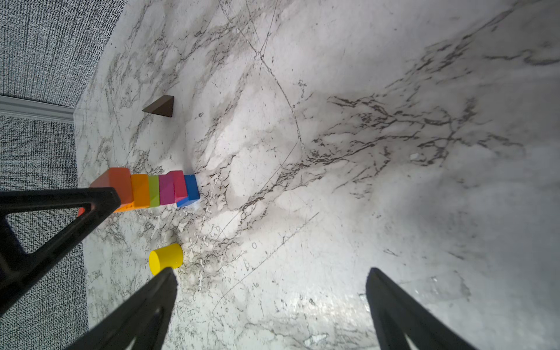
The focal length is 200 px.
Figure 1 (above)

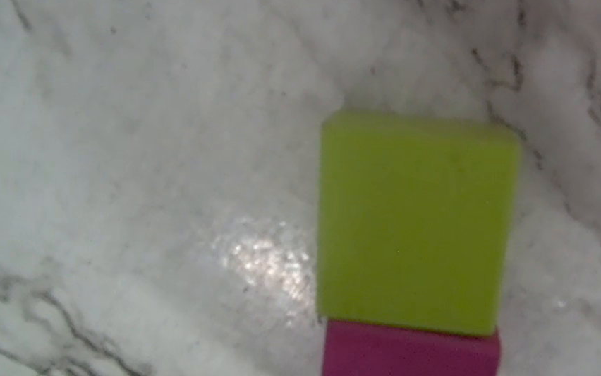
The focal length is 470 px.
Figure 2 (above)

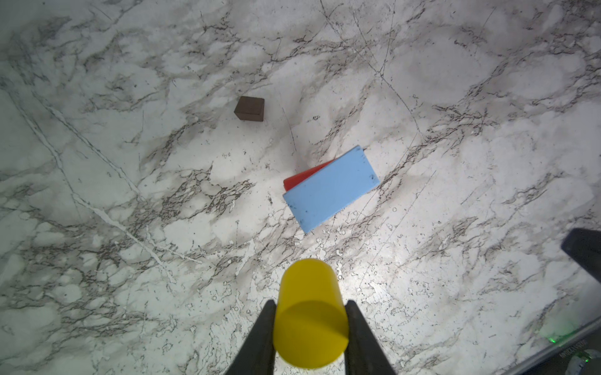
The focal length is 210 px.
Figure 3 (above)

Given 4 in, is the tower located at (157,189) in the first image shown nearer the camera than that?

no

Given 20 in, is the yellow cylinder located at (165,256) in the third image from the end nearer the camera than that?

yes

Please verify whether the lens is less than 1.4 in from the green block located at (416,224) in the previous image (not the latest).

no

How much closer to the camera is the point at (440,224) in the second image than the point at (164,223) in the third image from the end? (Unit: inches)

8.7

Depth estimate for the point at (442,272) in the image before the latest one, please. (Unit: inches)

2.9

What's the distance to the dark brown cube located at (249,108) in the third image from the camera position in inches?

9.6

